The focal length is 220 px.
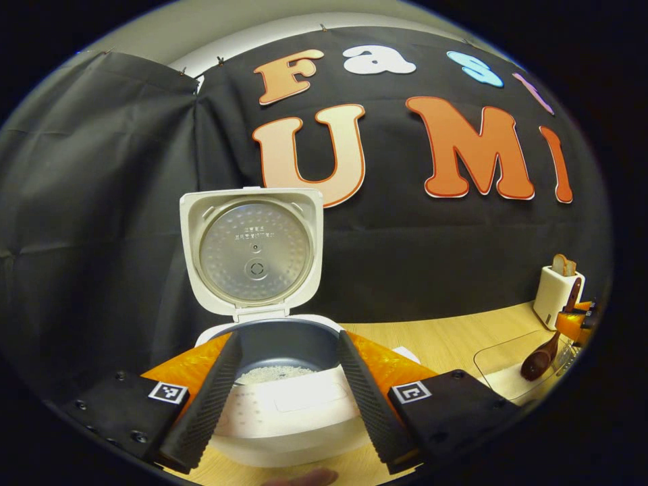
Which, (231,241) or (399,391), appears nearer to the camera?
(399,391)

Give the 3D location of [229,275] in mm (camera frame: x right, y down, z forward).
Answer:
(-160, 64, 338)

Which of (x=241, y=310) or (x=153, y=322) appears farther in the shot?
(x=153, y=322)

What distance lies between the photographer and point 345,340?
13.6 centimetres

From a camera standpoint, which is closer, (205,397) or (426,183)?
(205,397)

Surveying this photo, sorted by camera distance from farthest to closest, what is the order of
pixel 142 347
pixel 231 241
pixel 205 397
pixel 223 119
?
pixel 223 119 → pixel 142 347 → pixel 231 241 → pixel 205 397

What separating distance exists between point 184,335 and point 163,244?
338 millimetres

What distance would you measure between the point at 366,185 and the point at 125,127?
79.5cm

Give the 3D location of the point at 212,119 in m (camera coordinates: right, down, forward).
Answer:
(-0.445, -0.614, 0.691)

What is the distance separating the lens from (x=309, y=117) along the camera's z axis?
0.512m

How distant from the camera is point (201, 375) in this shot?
2.99 inches

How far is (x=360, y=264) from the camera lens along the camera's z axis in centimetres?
55.2

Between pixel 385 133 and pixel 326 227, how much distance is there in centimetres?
31.1

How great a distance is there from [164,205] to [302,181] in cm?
45.7

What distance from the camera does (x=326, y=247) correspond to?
1.839 feet

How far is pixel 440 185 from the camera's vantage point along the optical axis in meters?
0.433

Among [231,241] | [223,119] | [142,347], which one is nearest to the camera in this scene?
[231,241]

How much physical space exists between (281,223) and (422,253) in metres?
0.353

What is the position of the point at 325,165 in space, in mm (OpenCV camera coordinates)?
(10, -225, 520)

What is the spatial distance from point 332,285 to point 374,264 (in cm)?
13.8

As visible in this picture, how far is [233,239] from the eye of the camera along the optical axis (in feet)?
1.080

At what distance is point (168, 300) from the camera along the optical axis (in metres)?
0.504

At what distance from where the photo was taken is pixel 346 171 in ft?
1.638
